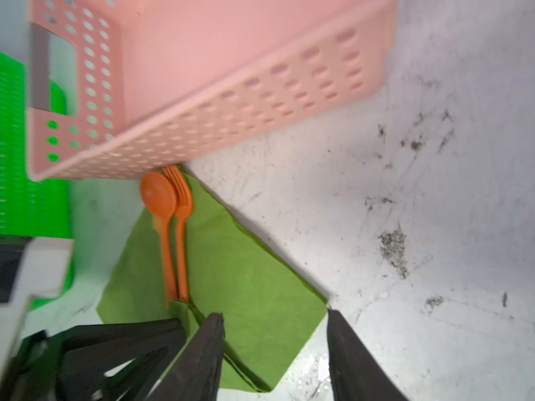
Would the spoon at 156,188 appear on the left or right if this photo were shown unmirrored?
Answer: left
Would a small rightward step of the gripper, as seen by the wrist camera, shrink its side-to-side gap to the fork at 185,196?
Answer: no
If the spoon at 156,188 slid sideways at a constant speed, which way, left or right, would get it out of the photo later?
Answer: right
